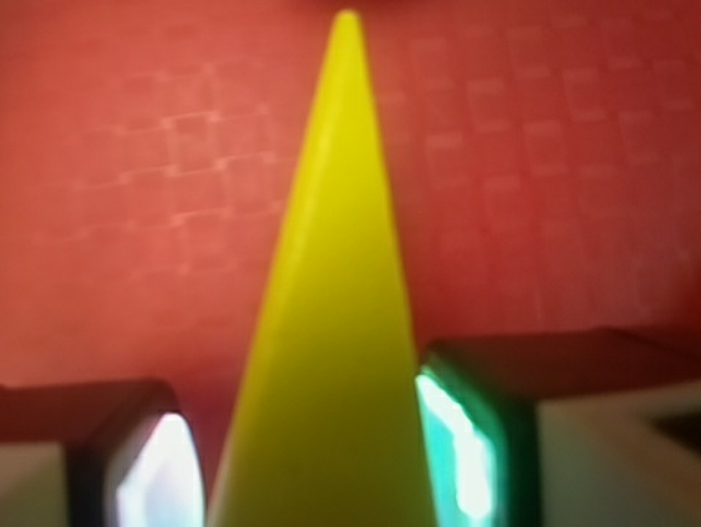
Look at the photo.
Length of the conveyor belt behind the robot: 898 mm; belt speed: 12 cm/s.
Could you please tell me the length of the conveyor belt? 898 mm
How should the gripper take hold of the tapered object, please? Grip it gently by its wider end.
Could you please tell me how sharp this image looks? The image is rather soft and blurry, especially toward the bottom edge.
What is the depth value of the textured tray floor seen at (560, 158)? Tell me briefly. Looks like 3.2 inches.
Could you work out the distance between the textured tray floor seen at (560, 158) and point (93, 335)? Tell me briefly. roughly 3.3 inches
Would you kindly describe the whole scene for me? A yellow, tapered object points away from the camera over a red surface with a woven-looking square pattern. Parts of the gripper show at the lower left and lower right, with a bright whitish glow on the left and a green-teal glow on the right.
